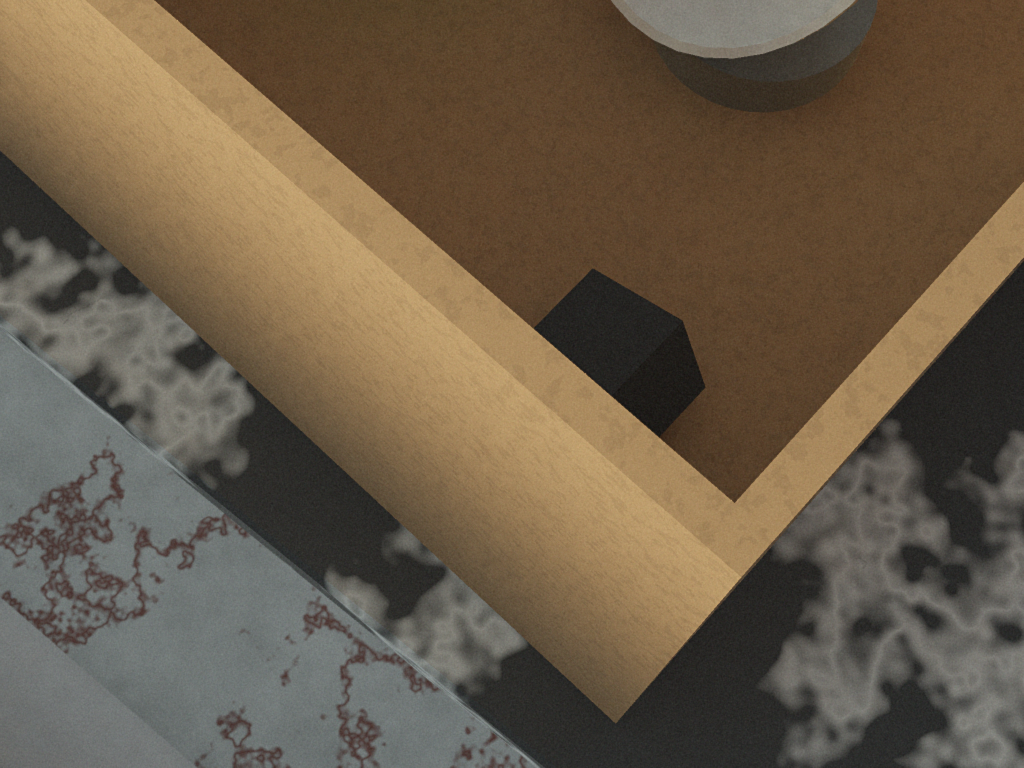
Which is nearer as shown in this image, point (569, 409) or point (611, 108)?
point (569, 409)

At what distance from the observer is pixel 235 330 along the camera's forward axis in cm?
36.4

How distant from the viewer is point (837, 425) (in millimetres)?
193

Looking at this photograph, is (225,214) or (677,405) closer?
(225,214)

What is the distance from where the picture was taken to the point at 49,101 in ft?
1.012

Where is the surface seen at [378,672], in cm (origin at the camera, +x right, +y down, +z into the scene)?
(-10.2, 22.1, 107.7)

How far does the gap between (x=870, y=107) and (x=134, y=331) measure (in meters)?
0.244

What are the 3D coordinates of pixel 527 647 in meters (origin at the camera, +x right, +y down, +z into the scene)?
(0.004, 0.075, 0.402)

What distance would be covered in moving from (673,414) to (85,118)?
186mm

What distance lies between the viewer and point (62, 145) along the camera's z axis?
1.126 ft

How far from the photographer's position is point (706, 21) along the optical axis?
1.422 ft

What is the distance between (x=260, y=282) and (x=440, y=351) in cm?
8.1

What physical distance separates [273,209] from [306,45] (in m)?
0.249

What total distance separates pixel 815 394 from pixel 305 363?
172 mm

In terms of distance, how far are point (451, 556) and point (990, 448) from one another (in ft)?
0.545

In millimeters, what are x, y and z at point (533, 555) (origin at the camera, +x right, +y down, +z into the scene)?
(4, 35, 290)

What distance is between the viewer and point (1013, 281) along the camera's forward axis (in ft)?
1.439

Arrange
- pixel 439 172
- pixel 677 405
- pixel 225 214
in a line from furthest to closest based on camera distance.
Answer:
pixel 439 172 > pixel 677 405 > pixel 225 214

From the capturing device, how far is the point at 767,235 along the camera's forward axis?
0.439 m

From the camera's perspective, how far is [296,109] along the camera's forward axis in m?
0.453

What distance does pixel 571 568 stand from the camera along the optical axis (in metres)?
0.270

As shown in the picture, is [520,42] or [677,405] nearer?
[677,405]

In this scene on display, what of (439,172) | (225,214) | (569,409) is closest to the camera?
(569,409)
